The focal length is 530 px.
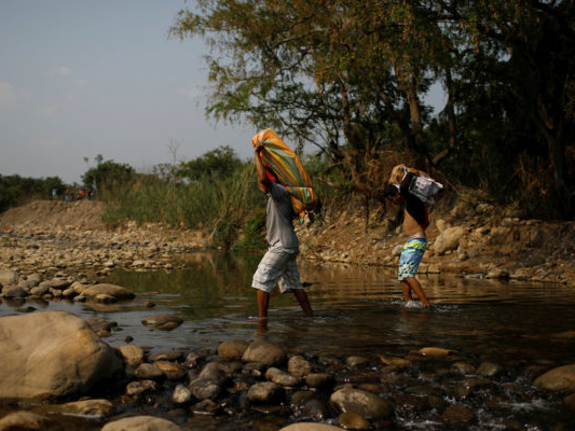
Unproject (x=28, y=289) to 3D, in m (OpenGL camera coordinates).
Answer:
(-4.01, -1.15, -8.23)

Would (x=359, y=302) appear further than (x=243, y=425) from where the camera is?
Yes

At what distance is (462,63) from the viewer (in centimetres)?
1334

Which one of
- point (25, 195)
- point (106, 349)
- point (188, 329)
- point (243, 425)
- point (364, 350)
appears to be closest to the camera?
point (243, 425)

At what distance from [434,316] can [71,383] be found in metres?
4.19

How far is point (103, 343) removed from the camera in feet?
12.8

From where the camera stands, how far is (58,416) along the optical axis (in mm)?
3264

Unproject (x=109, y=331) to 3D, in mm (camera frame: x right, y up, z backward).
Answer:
(-1871, -1219, -5568)

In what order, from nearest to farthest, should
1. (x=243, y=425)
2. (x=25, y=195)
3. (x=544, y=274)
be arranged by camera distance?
(x=243, y=425), (x=544, y=274), (x=25, y=195)

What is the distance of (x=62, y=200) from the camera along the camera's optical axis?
39.5 m

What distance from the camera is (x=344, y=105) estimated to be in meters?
15.5

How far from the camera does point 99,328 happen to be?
5.57 m

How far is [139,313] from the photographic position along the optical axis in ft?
22.2

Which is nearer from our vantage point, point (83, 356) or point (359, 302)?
point (83, 356)

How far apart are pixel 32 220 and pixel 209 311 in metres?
33.0

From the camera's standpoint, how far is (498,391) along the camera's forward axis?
361cm

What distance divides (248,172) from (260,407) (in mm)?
17548

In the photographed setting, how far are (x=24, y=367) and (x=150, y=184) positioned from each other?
83.0ft

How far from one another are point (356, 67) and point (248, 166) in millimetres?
9863

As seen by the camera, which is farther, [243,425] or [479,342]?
[479,342]

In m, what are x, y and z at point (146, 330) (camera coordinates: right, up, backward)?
(-1.52, -1.24, -5.71)

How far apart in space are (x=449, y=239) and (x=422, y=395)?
9653 millimetres

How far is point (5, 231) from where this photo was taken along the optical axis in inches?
1203
